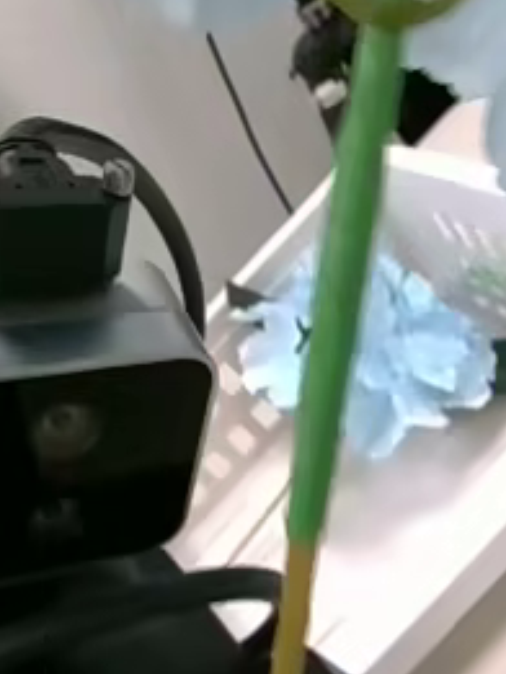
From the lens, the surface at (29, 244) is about 127 millimeters away.
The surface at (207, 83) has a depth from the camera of 2110 millimeters.
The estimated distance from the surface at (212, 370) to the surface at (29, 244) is 29 millimeters.
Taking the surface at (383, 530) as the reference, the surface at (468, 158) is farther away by 201 millimeters.
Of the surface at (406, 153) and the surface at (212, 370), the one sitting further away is the surface at (406, 153).
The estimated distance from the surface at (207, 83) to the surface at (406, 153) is 1551 millimeters.
